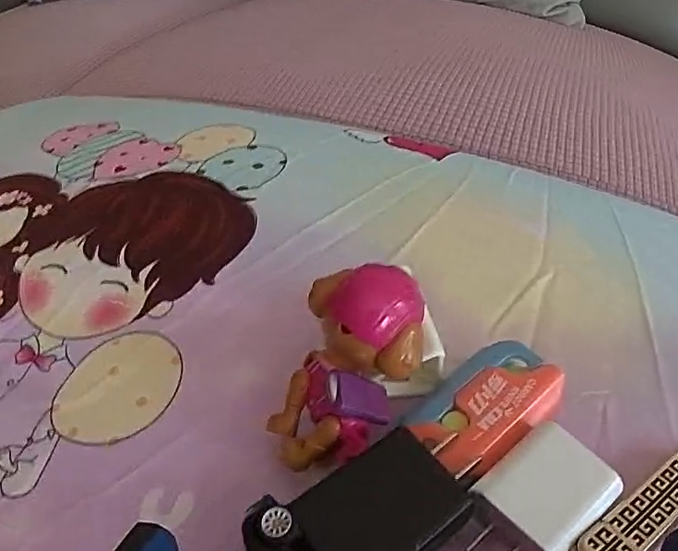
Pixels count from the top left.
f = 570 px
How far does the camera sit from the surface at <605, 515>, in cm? I'd say 16.9 centimetres.
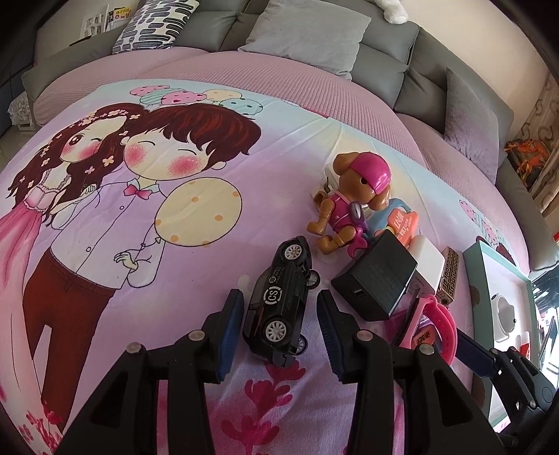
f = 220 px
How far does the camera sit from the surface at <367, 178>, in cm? I'd say 12.7 centimetres.
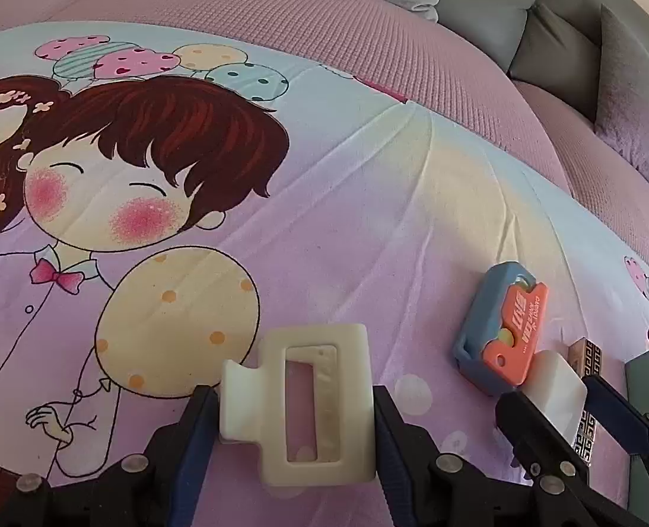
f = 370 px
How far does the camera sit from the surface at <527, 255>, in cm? I'd say 21.8 centimetres.
